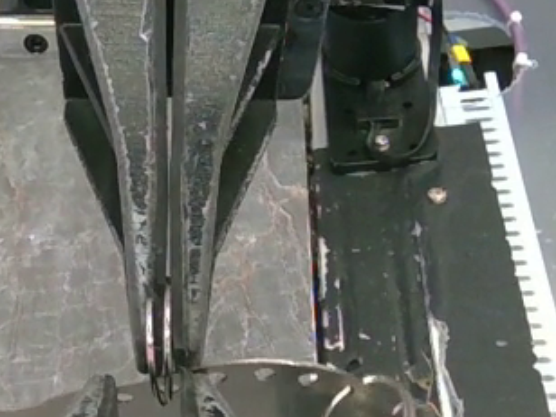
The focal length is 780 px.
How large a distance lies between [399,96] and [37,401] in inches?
12.52

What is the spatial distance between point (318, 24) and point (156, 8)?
5.7 centimetres

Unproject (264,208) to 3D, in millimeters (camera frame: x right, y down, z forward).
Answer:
(-11, 1, 528)

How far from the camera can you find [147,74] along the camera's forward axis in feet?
0.45

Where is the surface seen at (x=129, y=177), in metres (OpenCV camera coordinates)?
(-0.026, -0.005, 0.136)

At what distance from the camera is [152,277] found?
0.447ft

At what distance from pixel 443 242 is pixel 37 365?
26.0cm

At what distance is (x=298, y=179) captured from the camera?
0.54 meters

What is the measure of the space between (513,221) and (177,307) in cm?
39.7

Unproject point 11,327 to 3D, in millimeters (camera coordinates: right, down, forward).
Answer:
(-173, 77, 484)

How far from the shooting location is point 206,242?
139 mm

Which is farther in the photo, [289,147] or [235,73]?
[289,147]

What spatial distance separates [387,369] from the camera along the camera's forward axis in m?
0.44

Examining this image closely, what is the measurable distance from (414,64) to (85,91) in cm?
42.4

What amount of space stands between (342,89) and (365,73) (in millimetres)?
19

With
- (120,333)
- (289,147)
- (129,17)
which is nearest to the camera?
(129,17)

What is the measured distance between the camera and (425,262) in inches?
19.16

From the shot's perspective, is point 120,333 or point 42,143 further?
point 42,143

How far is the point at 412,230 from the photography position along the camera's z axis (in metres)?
0.50

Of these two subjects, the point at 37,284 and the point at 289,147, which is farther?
the point at 289,147

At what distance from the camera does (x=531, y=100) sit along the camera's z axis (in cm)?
56.6

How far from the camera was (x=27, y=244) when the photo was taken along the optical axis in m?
0.53

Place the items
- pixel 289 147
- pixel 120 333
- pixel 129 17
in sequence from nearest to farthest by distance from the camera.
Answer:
1. pixel 129 17
2. pixel 120 333
3. pixel 289 147
